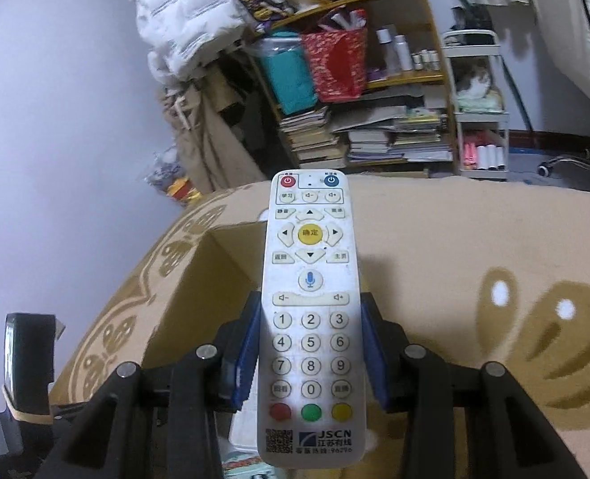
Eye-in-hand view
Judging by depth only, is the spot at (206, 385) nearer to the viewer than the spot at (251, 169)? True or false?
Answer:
true
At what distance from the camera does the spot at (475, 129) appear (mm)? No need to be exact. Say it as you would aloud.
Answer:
eight hundred seventy millimetres
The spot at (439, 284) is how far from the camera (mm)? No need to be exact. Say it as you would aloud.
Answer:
two hundred fifty-three millimetres
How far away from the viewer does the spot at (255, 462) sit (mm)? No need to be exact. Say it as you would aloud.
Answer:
one hundred forty-eight millimetres
